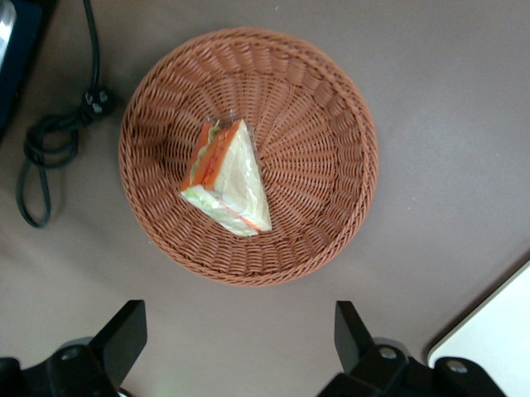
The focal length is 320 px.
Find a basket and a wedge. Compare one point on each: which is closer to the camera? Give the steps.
Basket: pixel (323, 141), depth ~ 38.2 cm
Wedge: pixel (225, 180), depth ~ 30.1 cm
Depths: 30.1 < 38.2
Closer to the camera: wedge
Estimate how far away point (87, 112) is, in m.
0.380
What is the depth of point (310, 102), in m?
0.371
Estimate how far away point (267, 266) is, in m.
0.408
